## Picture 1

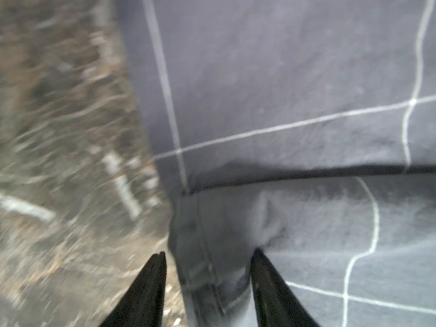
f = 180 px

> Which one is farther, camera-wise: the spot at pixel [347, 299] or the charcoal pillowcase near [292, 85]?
the spot at pixel [347, 299]
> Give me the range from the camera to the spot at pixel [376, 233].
about 3.3 inches
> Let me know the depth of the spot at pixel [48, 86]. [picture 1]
about 3.3 inches
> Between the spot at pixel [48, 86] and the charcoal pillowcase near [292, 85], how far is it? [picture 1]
about 4.3 inches
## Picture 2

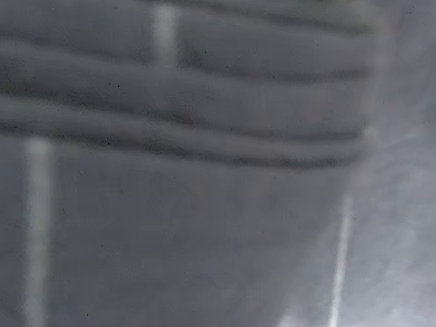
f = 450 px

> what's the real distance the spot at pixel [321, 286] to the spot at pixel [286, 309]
about 0.4 inches
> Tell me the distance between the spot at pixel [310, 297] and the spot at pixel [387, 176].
about 1.4 inches
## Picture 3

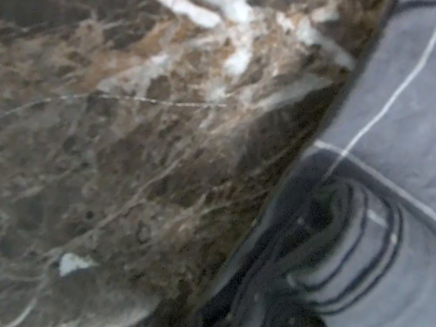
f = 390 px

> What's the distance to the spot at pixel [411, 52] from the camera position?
about 3.5 inches
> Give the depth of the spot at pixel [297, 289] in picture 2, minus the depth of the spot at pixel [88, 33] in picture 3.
0.9 inches
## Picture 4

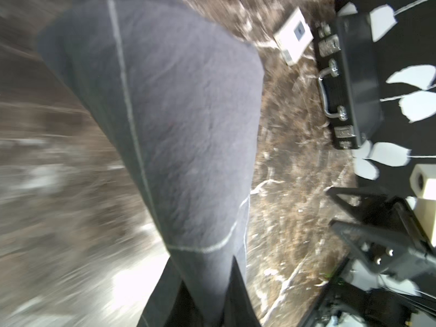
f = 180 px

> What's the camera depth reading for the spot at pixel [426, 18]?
about 16.3 inches
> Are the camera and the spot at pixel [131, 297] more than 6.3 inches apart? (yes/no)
yes
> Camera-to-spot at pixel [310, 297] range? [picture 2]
about 4.5 inches
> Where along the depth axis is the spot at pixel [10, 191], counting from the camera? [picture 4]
about 6.5 inches
